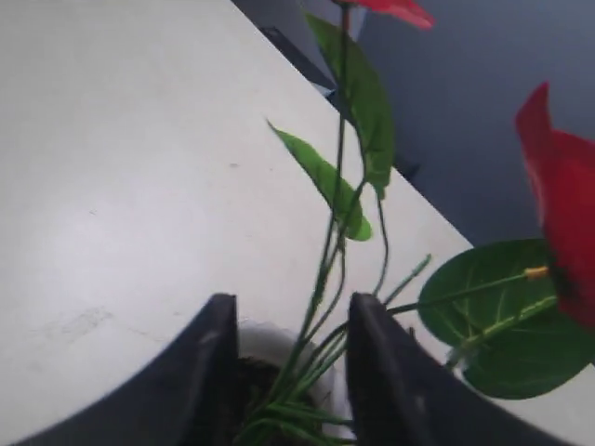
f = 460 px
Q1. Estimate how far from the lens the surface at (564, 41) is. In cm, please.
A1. 63.5 cm

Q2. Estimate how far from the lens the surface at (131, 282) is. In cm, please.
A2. 38.6 cm

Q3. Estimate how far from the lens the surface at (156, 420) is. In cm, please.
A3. 6.4 cm

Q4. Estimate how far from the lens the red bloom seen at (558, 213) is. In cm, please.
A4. 15.2 cm

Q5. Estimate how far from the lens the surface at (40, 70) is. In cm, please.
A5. 54.2 cm

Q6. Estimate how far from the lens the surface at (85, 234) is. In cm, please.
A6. 40.6 cm

